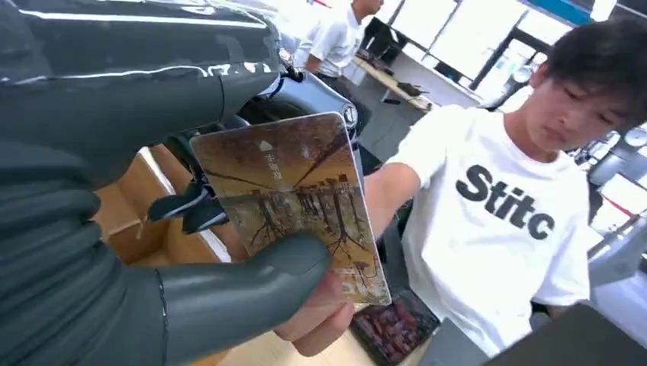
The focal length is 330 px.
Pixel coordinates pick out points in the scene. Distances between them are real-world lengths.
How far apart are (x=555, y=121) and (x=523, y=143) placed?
0.111 m

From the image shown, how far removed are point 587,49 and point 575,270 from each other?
45.2 cm

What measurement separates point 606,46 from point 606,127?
12.6cm

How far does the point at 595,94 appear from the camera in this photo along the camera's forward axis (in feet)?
1.621

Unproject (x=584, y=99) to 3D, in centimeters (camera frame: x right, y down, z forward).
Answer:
(40.2, -13.4, 50.7)

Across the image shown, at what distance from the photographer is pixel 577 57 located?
0.498m

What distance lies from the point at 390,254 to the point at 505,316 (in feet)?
0.856

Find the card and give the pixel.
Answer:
(294, 203)

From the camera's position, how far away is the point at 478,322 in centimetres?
66.0

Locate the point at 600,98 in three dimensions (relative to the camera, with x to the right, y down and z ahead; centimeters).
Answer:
(41.5, -13.2, 49.3)

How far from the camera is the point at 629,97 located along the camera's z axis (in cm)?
47.6

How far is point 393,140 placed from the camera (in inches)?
101.86

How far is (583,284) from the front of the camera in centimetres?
68.5

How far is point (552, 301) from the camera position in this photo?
2.285ft

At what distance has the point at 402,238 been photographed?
0.754 metres
